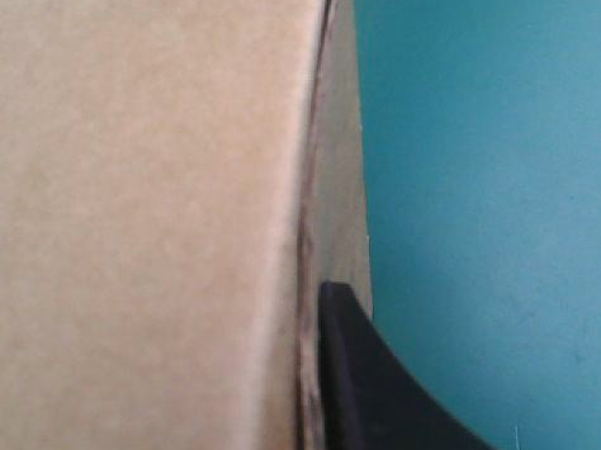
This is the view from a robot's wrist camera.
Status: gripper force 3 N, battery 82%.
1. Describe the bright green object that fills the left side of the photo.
It's tan or light brown, not bright green.
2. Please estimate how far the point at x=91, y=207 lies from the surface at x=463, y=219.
19.6 cm
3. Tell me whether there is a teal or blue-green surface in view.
Yes, a teal surface is visible on the right side of the photo.
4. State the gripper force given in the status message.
3 N
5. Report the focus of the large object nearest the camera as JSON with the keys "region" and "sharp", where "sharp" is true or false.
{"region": "left", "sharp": false}
